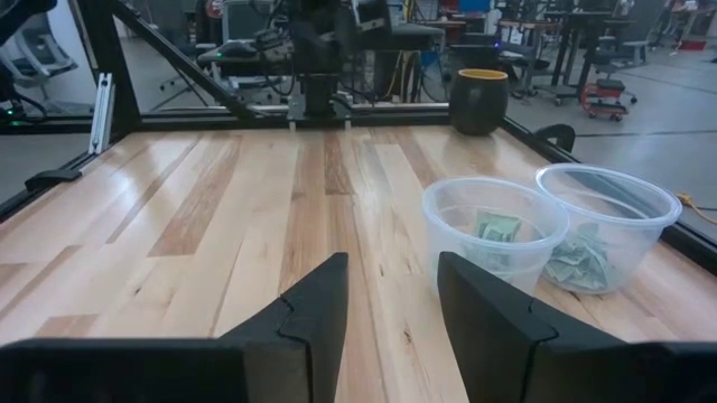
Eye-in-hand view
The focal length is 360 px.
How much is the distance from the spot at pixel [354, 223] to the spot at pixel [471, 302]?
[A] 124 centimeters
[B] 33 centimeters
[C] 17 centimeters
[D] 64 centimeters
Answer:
[B] 33 centimeters
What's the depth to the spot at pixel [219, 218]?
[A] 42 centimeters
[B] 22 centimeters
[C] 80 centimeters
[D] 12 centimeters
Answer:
[A] 42 centimeters
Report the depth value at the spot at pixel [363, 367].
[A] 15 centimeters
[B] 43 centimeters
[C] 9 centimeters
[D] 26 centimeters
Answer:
[D] 26 centimeters
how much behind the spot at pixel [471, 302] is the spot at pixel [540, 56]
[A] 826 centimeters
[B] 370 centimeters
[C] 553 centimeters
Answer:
[B] 370 centimeters
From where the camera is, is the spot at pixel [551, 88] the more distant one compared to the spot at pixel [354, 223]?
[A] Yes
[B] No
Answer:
[A] Yes
